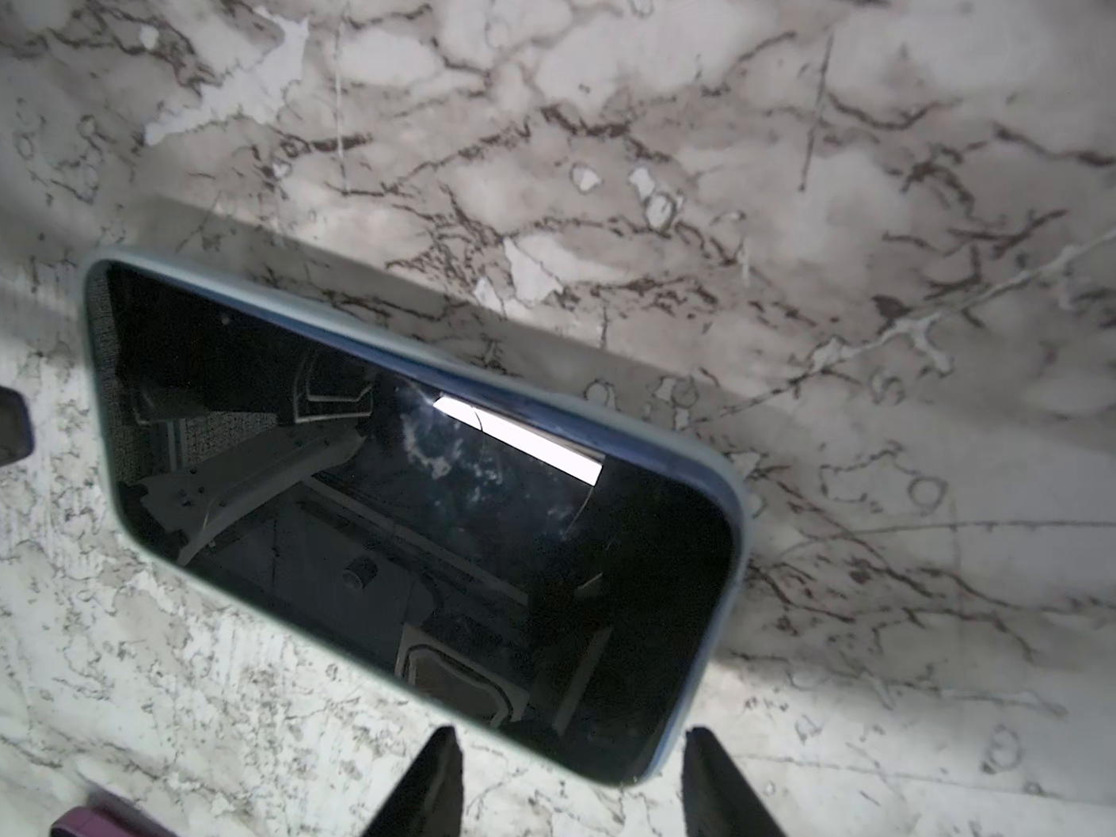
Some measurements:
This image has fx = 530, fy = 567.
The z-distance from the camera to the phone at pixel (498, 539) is 0.11 m.
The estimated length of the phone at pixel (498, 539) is 0.15 m.
